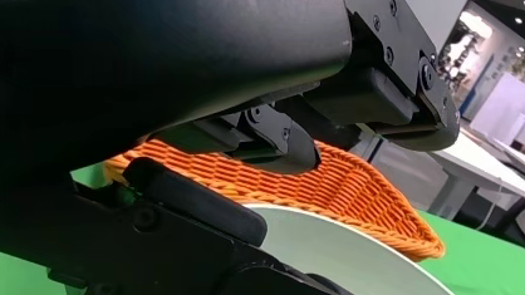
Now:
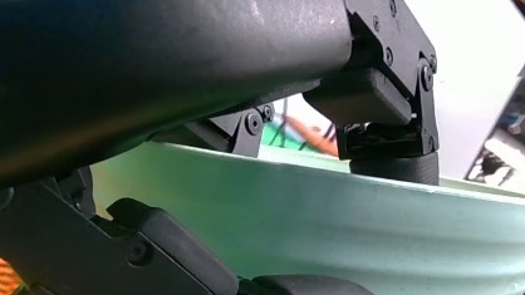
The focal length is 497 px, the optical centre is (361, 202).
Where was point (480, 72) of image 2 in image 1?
out of view
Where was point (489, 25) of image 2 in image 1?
out of view
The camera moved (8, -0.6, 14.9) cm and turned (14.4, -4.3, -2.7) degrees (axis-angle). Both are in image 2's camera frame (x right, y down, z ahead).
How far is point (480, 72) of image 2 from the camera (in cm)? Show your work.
Match in image 1: out of view, so can't triangulate
Estimated depth ≈ 134.3 cm
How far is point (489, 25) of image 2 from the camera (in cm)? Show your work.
Match in image 1: out of view, so can't triangulate
Estimated depth ≈ 204.6 cm
